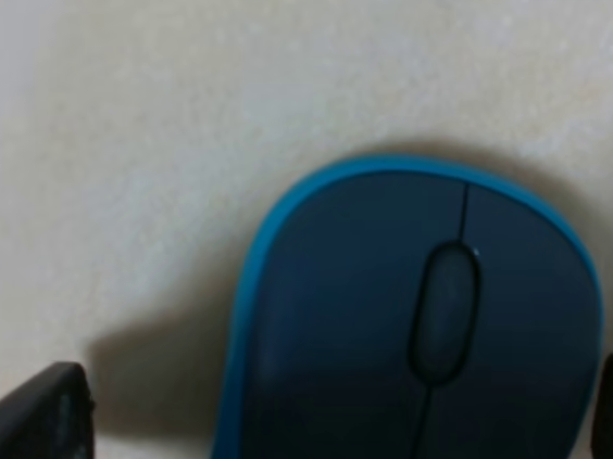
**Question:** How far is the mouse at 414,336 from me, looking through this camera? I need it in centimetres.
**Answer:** Around 9.5 cm.

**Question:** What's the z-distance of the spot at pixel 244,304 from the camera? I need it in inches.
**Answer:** Around 4.0 in.

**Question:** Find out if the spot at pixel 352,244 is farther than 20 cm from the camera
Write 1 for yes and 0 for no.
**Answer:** 0

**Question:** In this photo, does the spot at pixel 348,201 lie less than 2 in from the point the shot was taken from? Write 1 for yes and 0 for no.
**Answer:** 0

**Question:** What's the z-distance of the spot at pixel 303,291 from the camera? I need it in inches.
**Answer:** Around 3.8 in.

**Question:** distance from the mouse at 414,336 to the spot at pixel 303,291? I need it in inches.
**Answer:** Around 0.7 in.

